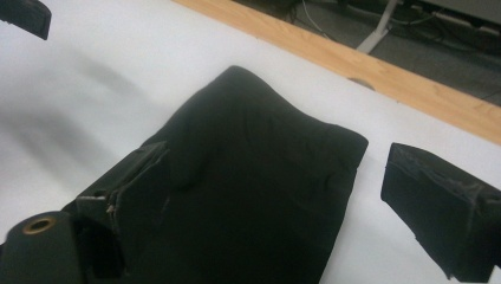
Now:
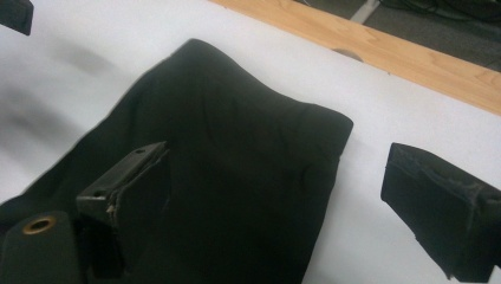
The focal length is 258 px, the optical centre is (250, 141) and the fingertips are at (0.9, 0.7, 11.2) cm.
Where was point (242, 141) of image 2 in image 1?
[276, 153]
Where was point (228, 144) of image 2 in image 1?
[264, 155]
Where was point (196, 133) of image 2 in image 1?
[238, 144]
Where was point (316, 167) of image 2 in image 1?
[337, 176]
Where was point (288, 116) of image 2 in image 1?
[315, 134]
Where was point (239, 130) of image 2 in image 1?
[273, 144]
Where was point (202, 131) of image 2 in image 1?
[243, 144]
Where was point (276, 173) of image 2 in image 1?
[304, 180]
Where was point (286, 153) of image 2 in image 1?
[312, 163]
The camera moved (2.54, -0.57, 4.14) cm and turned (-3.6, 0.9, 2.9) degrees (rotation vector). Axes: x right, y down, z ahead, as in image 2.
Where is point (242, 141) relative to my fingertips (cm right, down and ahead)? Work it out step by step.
In image 1: (276, 153)
Lens distortion: small
Corrected for the turn = (276, 153) rotated by (3.6, -0.9, -2.9) degrees = (272, 136)
Parallax in x = 272 - 242 = 30 px
Pixels from centre = 272 - 250 = 22 px
Depth = (focal length × move right - pixels from centre × move ahead) / parallax = (258 × 2.54 - 22 × 4.14) / 30 = (655.32 - 91.08) / 30 = 564.24 / 30 = 18.8 cm
Right of the camera = (x - centre x) × depth / focal length = (242 - 250) × 18.8 / 258 = -0.6 cm
Down from the camera = (y - centre y) × depth / focal length = (141 - 141) × 18.8 / 258 = 0.0 cm
From the fingertips = (right, down, depth) - fingertips = (-0.6, 0.0, 18.8) - (0.9, 0.7, 11.2) = (-1.5, -0.7, 7.6) cm
Is that point where the fingertips would close? no
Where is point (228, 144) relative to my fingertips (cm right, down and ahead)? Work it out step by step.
In image 1: (264, 155)
Lens distortion: small
Corrected for the turn = (264, 155) rotated by (3.6, -0.9, -2.9) degrees = (260, 138)
Parallax in x = 260 - 228 = 32 px
Pixels from centre = 260 - 250 = 10 px
Depth = (focal length × move right - pixels from centre × move ahead) / parallax = (258 × 2.54 - 10 × 4.14) / 32 = (655.32 - 41.4) / 32 = 613.92 / 32 = 19.2 cm
Right of the camera = (x - centre x) × depth / focal length = (228 - 250) × 19.2 / 258 = -1.6 cm
Down from the camera = (y - centre y) × depth / focal length = (144 - 141) × 19.2 / 258 = 0.2 cm
From the fingertips = (right, down, depth) - fingertips = (-1.6, 0.2, 19.2) - (0.9, 0.7, 11.2) = (-2.5, -0.5, 8.0) cm
Is that point where the fingertips would close? no
